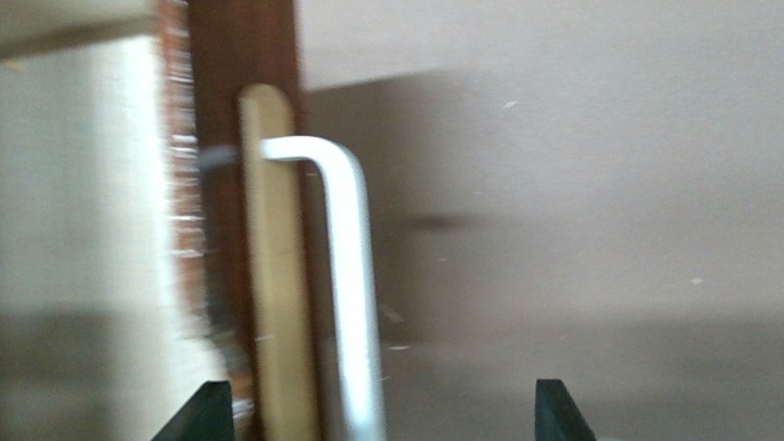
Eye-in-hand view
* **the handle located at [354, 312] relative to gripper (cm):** 1.0 left; 2.7 up; 0.6 forward
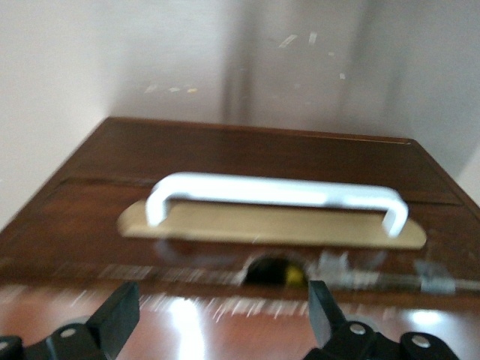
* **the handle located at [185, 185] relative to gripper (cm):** 2.3 left; 6.0 up; 1.2 forward
